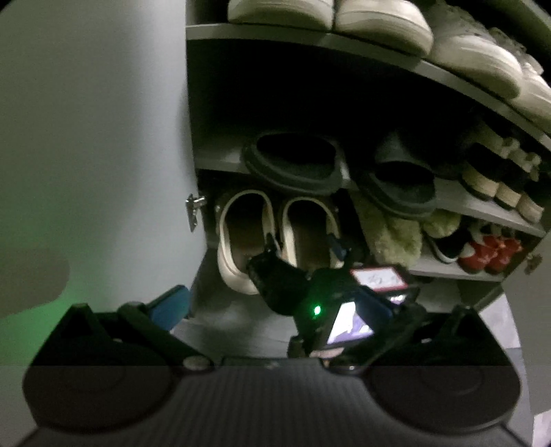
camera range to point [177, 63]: 0.214 meters
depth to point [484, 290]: 0.541 meters
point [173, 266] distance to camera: 0.337 meters
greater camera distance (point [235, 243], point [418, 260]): Point [418, 260]
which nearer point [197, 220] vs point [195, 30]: Point [195, 30]
